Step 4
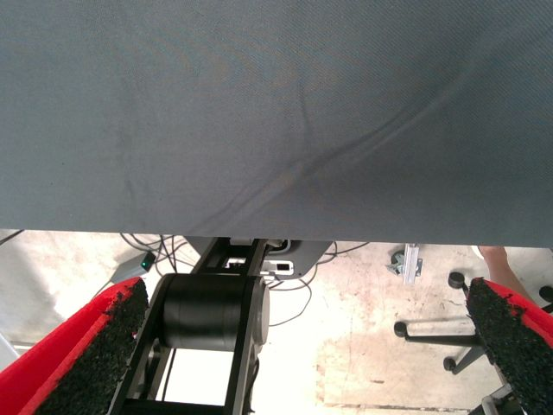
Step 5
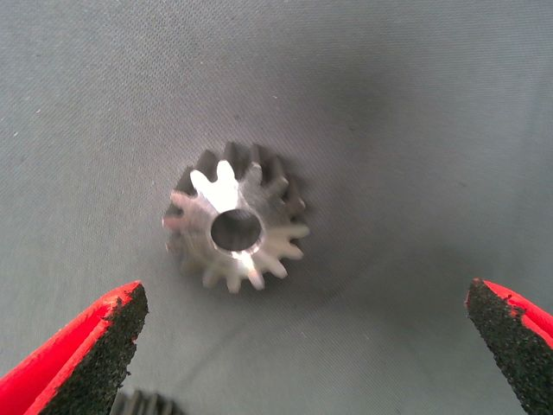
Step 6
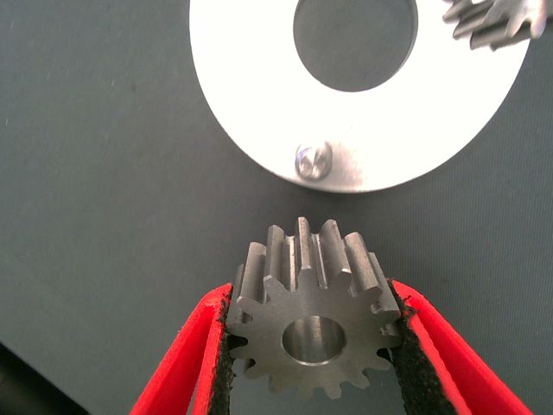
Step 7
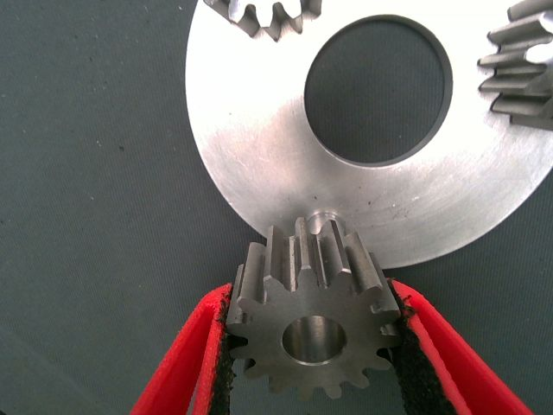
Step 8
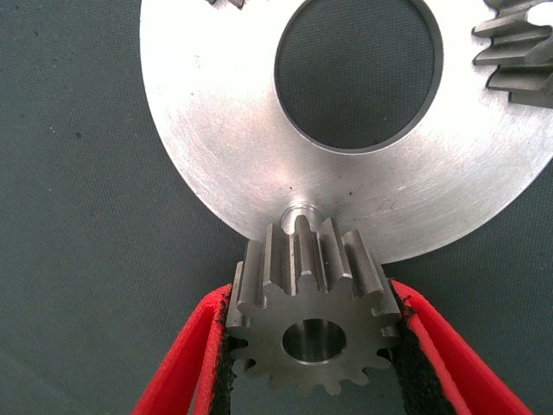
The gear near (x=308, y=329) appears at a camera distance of 3 inches.
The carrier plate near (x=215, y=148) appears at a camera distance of 4 inches.
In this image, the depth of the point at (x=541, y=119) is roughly 4 inches.
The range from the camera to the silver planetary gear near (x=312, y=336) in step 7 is 3 inches.
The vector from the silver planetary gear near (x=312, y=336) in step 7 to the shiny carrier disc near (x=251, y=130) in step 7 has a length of 3 inches.
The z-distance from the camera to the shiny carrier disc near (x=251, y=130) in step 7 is 5 inches.
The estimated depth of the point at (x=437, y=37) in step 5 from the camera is 4 inches.
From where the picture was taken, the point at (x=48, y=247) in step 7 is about 6 inches away.
